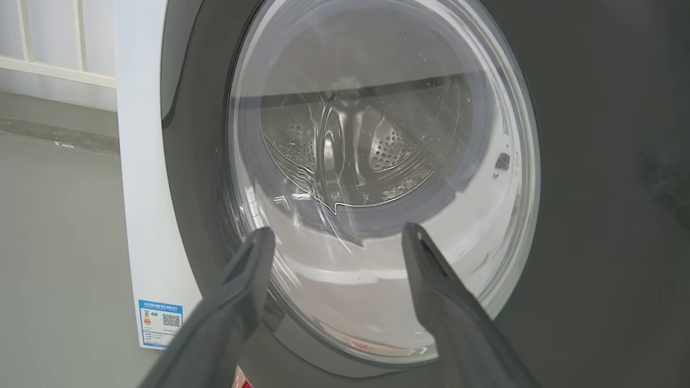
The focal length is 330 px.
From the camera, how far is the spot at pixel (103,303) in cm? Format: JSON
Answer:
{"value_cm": 53.8}
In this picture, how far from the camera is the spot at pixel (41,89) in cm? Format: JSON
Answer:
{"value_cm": 90.8}
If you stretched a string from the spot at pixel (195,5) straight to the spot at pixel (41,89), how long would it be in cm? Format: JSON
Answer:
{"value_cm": 100.3}
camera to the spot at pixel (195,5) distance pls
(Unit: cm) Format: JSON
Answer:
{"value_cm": 26.4}
